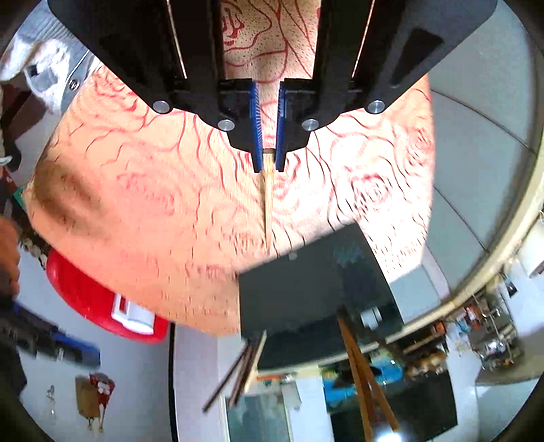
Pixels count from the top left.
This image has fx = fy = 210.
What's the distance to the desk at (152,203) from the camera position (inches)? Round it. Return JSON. {"estimate_in": 9}
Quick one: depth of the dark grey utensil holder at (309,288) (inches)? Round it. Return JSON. {"estimate_in": 10}
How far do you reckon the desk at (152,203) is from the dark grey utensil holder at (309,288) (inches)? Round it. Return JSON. {"estimate_in": 9}
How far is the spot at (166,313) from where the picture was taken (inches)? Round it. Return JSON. {"estimate_in": 17}
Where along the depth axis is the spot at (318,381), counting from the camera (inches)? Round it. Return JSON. {"estimate_in": 46}
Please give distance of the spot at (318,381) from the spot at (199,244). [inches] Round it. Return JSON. {"estimate_in": 61}
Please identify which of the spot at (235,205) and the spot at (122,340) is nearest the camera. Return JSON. {"estimate": "spot at (235,205)"}
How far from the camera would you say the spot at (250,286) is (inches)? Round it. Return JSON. {"estimate_in": 12}
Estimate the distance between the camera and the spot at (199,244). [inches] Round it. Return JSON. {"estimate_in": 11}
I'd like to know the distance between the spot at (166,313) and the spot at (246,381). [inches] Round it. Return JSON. {"estimate_in": 12}
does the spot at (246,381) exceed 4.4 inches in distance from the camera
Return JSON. {"estimate": true}
